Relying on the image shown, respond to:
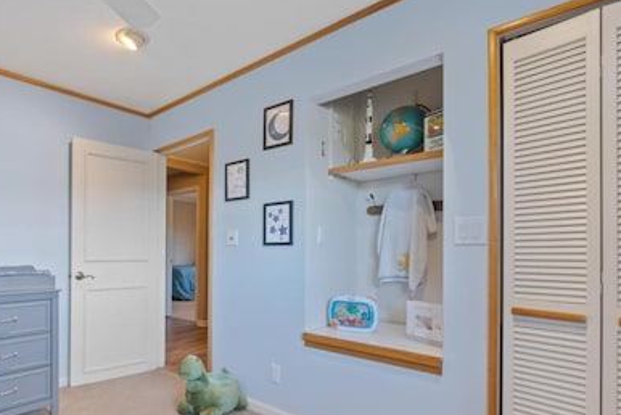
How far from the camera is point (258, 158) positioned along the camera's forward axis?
109 inches

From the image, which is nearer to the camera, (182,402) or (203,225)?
(182,402)

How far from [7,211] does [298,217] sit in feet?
7.09

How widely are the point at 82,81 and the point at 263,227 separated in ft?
6.02

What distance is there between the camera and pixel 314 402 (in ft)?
7.47

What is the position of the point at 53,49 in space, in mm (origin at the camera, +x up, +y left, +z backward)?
(1035, 1692, -2434)

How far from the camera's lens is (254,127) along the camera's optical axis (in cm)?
281

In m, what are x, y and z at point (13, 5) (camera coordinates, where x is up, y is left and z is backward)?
(1.08, 1.60, -1.99)

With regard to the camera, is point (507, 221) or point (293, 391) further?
point (293, 391)

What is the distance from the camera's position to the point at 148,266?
133 inches

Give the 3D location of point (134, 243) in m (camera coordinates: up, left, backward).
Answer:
(-0.33, 1.61, -3.28)

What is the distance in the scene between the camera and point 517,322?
70.7 inches

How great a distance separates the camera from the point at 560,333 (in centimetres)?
170

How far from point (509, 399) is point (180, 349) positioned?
325 centimetres

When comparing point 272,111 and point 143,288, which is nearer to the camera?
point 272,111

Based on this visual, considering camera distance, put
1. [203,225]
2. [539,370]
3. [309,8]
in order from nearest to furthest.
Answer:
[539,370]
[309,8]
[203,225]

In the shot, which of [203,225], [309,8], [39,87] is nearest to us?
[309,8]

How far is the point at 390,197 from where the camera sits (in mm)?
2639

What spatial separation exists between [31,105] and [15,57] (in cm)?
40

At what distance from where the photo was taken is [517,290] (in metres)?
1.81

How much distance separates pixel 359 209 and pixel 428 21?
117cm

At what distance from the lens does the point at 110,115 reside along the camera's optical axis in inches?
132

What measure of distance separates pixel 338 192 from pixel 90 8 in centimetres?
180
